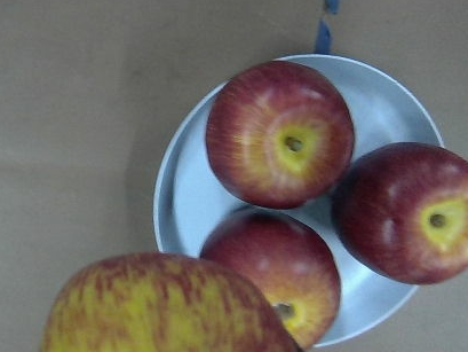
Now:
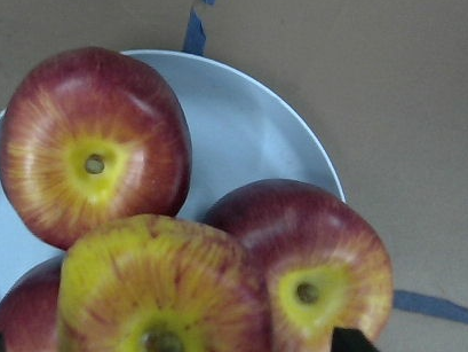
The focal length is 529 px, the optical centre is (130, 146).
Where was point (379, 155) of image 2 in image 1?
[464, 116]
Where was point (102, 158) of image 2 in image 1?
[301, 140]
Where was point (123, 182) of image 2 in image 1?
[315, 155]
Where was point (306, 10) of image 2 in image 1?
[405, 12]
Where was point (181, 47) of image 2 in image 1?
[314, 47]
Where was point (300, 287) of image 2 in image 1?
[433, 216]
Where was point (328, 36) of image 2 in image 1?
[423, 30]
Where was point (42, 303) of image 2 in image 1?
[254, 243]
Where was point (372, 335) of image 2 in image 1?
out of view
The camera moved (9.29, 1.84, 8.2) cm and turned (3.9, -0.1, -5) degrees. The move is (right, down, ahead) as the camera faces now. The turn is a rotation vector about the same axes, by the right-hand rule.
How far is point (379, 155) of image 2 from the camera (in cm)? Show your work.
Match in image 1: (464, 116)
Lens distortion: small
Corrected for the turn = (464, 116) rotated by (-3.9, 0.1, 5) degrees = (465, 181)
Parallax in x = 465 - 379 = 86 px
Pixels from centre = 465 - 130 = 335 px
Depth = (focal length * move right - pixels from centre * move ahead) / parallax = (529 * 9.29 - 335 * 8.2) / 86 = (4914.41 - 2747) / 86 = 2167.41 / 86 = 25.2 cm
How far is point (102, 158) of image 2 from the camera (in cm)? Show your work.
Match in image 1: (301, 140)
Lens distortion: small
Corrected for the turn = (301, 140) rotated by (-3.9, 0.1, 5) degrees = (301, 191)
Parallax in x = 301 - 102 = 199 px
Pixels from centre = 301 - 130 = 171 px
Depth = (focal length * move right - pixels from centre * move ahead) / parallax = (529 * 9.29 - 171 * 8.2) / 199 = (4914.41 - 1402.2) / 199 = 3512.21 / 199 = 17.6 cm
